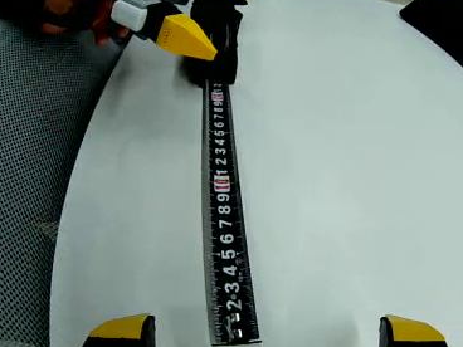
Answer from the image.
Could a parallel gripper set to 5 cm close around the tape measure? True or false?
True.
